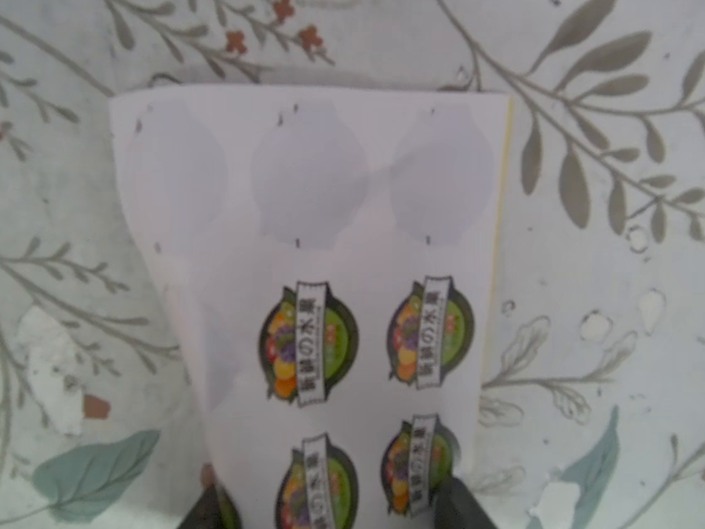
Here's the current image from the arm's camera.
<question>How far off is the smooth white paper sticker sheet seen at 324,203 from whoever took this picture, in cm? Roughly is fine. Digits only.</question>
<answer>7</answer>
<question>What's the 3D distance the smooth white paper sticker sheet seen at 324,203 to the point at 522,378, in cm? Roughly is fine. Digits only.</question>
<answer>5</answer>
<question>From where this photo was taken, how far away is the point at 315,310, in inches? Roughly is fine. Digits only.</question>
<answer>3</answer>
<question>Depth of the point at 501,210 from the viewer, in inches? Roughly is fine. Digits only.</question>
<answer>3</answer>
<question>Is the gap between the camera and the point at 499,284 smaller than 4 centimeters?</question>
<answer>No.</answer>
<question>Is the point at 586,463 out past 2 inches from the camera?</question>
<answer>Yes.</answer>
